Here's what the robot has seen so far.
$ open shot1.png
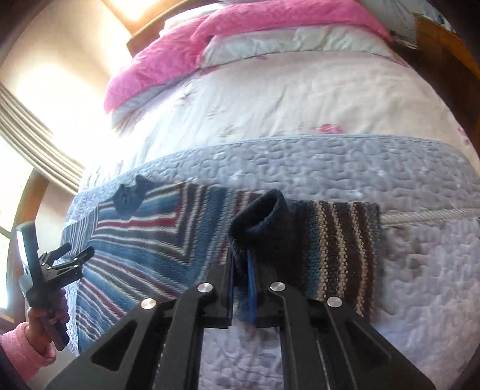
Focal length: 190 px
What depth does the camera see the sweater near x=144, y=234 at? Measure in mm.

319 millimeters

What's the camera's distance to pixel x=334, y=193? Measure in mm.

217 millimeters

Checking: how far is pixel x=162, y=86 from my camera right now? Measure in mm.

618 millimeters

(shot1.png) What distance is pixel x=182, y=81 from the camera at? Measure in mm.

576 millimeters

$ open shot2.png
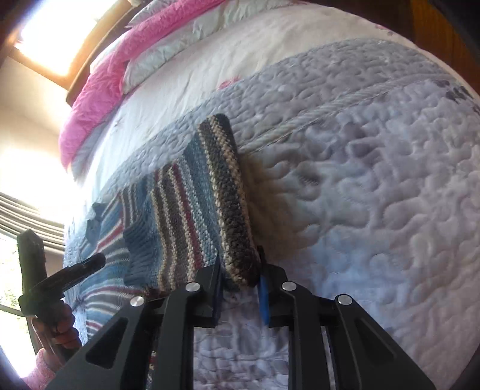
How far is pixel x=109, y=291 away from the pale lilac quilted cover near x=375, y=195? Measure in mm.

423 millimeters

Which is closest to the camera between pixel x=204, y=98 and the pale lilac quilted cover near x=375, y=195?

The pale lilac quilted cover near x=375, y=195

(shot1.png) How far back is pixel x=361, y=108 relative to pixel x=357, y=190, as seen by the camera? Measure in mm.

55 millimeters

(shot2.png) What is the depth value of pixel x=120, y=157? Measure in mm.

382 millimeters

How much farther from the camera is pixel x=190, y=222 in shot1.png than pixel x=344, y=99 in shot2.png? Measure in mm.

131 millimeters

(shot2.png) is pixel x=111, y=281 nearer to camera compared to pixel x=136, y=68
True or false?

True

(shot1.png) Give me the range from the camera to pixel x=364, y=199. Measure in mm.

196 millimeters

